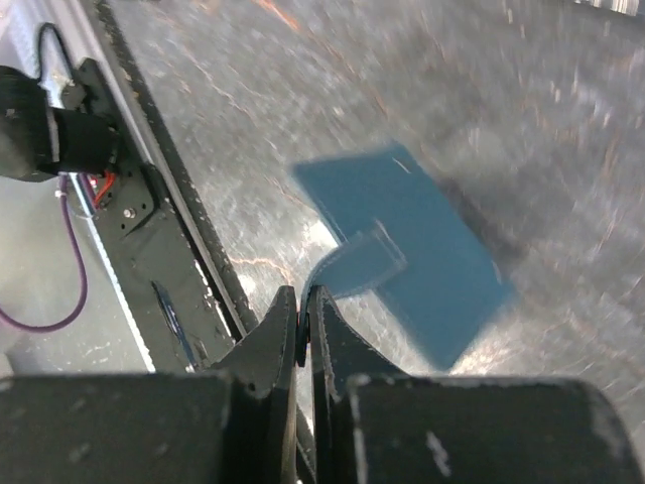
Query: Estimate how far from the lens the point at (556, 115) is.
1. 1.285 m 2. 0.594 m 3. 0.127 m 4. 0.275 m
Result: 4
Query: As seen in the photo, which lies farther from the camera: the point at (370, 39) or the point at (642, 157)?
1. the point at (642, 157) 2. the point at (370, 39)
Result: 2
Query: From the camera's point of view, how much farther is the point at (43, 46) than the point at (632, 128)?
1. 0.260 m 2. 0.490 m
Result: 1
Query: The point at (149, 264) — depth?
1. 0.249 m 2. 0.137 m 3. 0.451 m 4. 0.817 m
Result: 3
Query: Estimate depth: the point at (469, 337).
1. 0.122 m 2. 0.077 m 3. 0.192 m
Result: 3
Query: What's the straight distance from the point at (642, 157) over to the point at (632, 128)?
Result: 0.018 m
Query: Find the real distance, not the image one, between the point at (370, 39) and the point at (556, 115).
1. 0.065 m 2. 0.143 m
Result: 2
